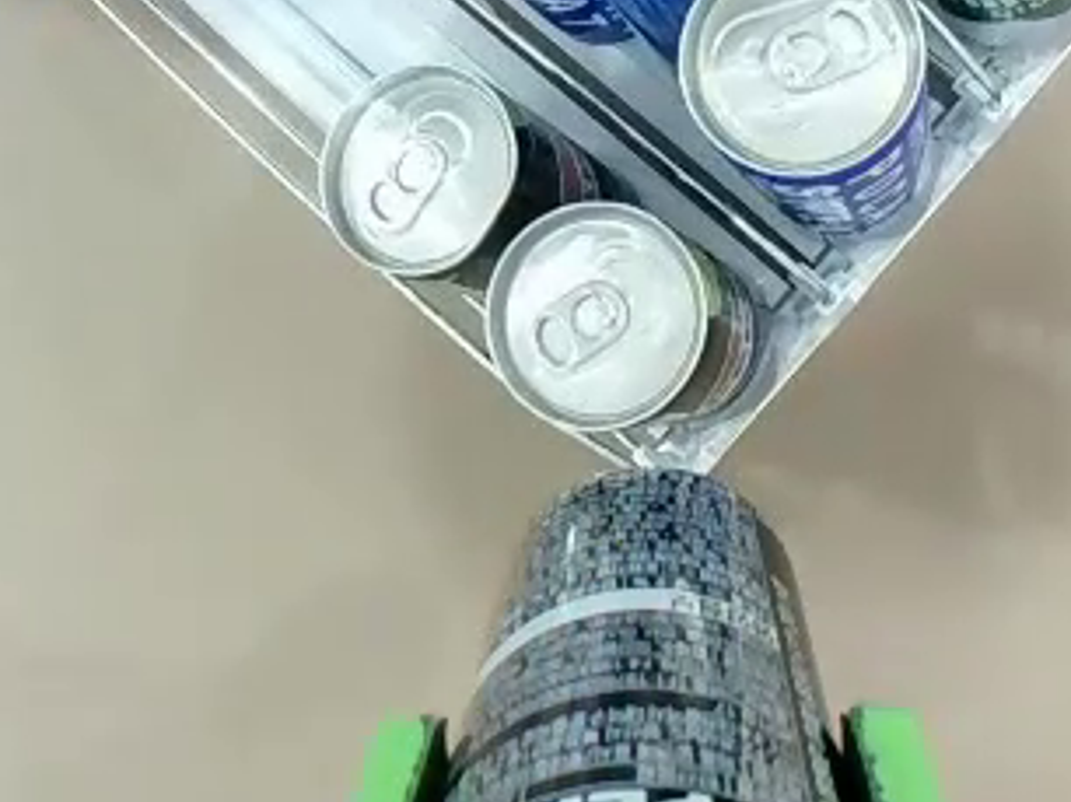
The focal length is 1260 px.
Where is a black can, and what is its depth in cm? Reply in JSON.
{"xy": [439, 169], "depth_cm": 29.2}
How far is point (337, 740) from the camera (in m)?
0.434
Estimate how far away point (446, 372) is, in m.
0.426
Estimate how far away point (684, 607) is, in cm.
14.8
